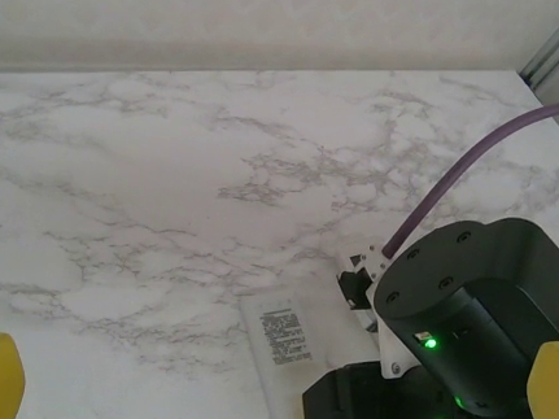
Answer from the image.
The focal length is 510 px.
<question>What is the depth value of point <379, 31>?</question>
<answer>Roughly 64.4 cm.</answer>
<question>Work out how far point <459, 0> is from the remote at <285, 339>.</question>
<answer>Roughly 49.9 cm.</answer>
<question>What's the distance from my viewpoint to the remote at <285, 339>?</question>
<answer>Roughly 39.6 cm.</answer>
